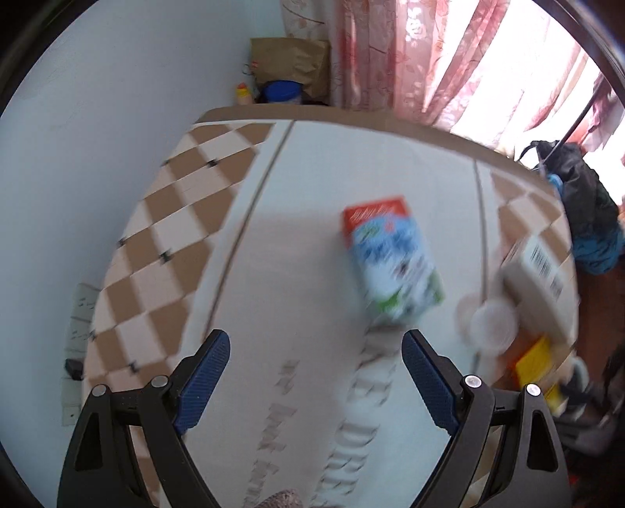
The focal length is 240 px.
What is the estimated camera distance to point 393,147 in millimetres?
225

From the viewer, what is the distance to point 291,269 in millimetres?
188

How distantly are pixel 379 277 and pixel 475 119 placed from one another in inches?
33.82

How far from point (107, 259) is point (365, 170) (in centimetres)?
62.8

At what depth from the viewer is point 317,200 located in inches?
8.17

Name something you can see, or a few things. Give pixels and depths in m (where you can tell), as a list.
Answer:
- tablecloth [297, 242]: 0.195 m
- clear plastic lid [490, 322]
- milk carton [391, 258]: 0.150 m

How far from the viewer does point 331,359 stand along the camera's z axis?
0.163 m

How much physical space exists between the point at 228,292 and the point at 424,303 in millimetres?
146

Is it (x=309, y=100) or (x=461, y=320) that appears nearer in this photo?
(x=461, y=320)

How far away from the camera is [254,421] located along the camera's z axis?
14.9 cm

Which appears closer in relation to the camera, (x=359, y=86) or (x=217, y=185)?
(x=217, y=185)

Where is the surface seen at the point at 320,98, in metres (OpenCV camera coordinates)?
(0.029, -0.656, 0.782)

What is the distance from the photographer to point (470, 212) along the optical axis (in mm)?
194

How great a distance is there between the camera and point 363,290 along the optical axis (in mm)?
170

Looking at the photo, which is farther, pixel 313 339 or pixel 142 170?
pixel 142 170

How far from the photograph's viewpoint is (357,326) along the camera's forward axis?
6.65 inches

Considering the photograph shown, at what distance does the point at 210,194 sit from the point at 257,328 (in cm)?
14.2

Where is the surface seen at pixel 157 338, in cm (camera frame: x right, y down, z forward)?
(-14.0, 6.6, 17.5)
